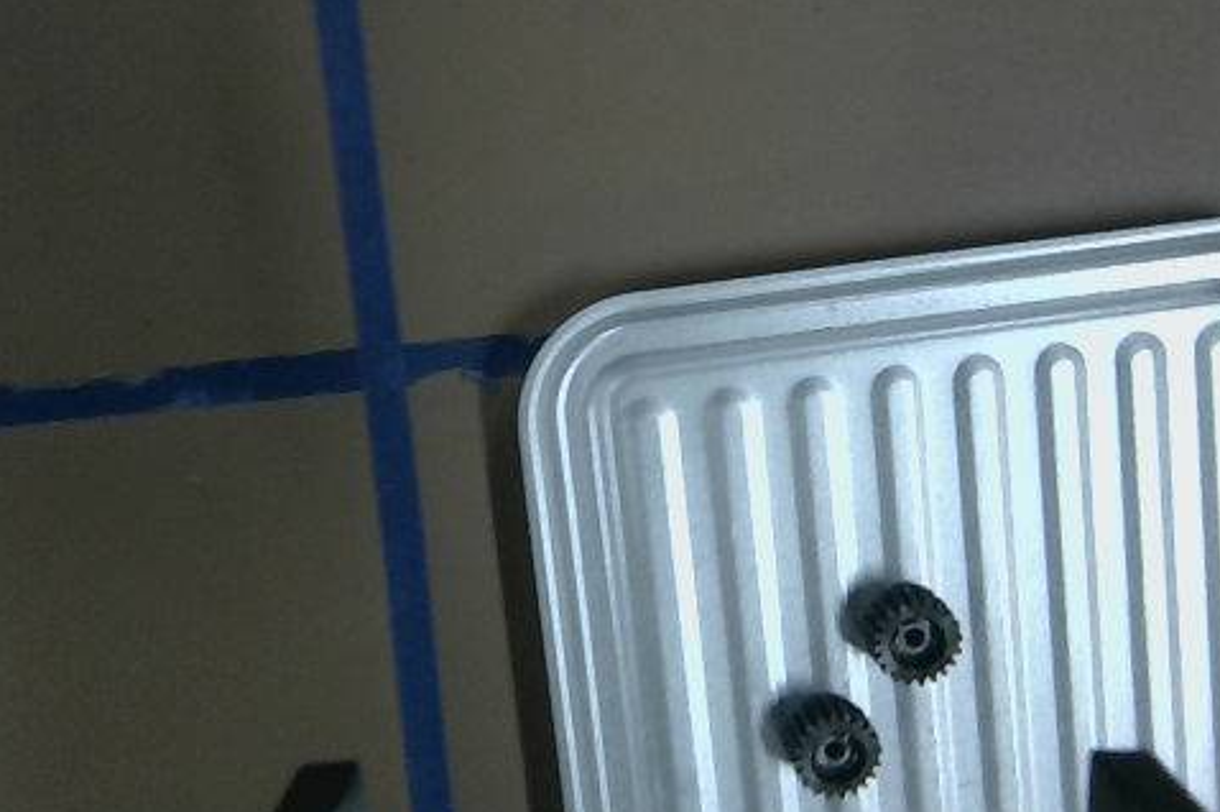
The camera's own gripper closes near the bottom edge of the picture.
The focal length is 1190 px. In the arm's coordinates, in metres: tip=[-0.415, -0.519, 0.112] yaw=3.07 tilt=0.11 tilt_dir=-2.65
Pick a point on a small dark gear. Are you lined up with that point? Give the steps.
Small dark gear: pixel (825, 736)
Where the gripper would land: (635, 568)
Error right in the image ≈ 0.045 m
Error up in the image ≈ -0.042 m
Image right, in the arm's axes = (cos(yaw), sin(yaw)) = (cos(3.07), sin(3.07)) = (-0.997, 0.072)
Image up, in the arm's axes = (-sin(yaw), cos(yaw)) = (-0.072, -0.997)
Move = error right × image right + error up × image up = 0.045 × (-0.997, 0.072) + (-0.042) × (-0.072, -0.997) = (-0.042, 0.045) m
Target = tip + move = (-0.415, -0.519) + (-0.042, 0.045) = (-0.457, -0.474) m
Distance to move = √((-0.042)² + 0.045²) = 0.062 m
Lined up (within 0.02 m)? 0.062 ≥ 0.02, so no
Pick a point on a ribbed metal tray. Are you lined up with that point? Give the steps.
Ribbed metal tray: pixel (1093, 437)
Where the gripper would land: (635, 568)
Error right in the image ≈ 0.113 m
Error up in the image ≈ 0.028 m
Image right, in the arm's axes = (cos(yaw), sin(yaw)) = (cos(3.07), sin(3.07)) = (-0.997, 0.072)
Image up, in the arm's axes = (-sin(yaw), cos(yaw)) = (-0.072, -0.997)
Move = error right × image right + error up × image up = 0.113 × (-0.997, 0.072) + 0.028 × (-0.072, -0.997) = (-0.115, -0.020) m
Target = tip + move = (-0.415, -0.519) + (-0.115, -0.020) = (-0.530, -0.539) m
Distance to move = √((-0.115)² + (-0.020)²) = 0.117 m
Lined up (within 0.02 m)? 0.117 ≥ 0.02, so no
